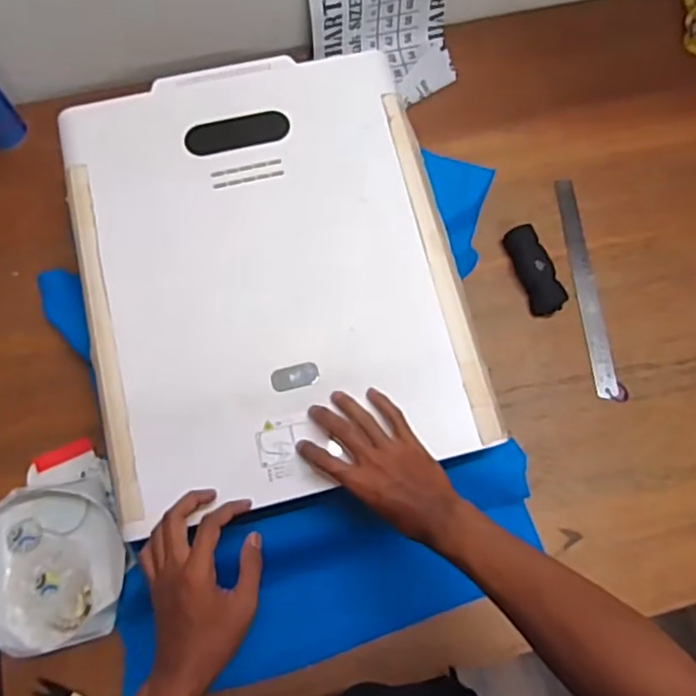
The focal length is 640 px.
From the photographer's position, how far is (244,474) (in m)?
0.652

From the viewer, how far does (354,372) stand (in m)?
0.690

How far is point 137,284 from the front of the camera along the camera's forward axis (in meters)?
0.702

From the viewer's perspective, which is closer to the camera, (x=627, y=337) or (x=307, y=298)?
(x=307, y=298)

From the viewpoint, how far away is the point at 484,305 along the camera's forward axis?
0.885 metres

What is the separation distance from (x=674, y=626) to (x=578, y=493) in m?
0.901

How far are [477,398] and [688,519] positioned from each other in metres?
0.341

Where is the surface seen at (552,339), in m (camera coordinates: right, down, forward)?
(0.279, -0.012, 0.867)

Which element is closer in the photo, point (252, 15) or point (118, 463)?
point (118, 463)

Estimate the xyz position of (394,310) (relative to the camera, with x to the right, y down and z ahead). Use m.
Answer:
(0.051, -0.041, 0.703)

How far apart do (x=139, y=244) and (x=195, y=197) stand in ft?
0.270

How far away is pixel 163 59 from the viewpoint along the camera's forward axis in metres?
1.016

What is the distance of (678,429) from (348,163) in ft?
1.797

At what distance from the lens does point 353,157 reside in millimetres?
740

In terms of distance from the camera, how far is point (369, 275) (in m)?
0.709

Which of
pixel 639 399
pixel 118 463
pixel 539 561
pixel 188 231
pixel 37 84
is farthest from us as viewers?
pixel 37 84

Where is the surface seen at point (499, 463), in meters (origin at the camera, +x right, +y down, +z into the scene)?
(0.178, 0.136, 0.751)

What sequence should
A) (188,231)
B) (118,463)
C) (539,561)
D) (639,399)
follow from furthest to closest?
1. (639,399)
2. (188,231)
3. (118,463)
4. (539,561)

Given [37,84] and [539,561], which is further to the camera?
[37,84]

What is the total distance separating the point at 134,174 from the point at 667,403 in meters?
0.729

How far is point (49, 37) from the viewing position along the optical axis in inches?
35.79

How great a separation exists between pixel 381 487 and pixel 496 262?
41.9 cm

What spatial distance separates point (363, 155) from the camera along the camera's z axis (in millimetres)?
742
